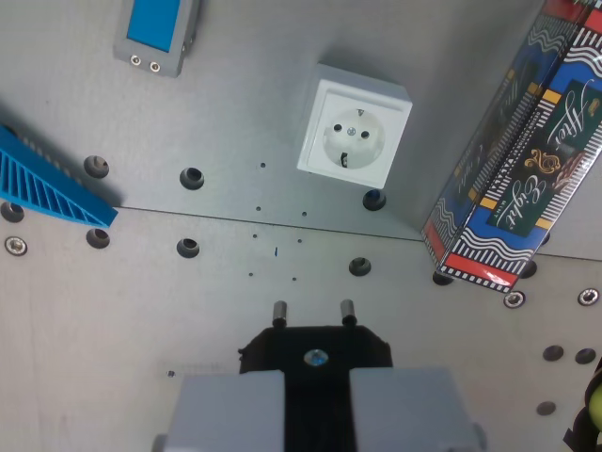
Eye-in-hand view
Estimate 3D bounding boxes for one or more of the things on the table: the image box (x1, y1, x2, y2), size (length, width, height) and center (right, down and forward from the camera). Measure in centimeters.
- white power socket: [297, 64, 412, 188]; [6.2, 6.2, 5.0]; [3.2, -6.9, 38.7] cm

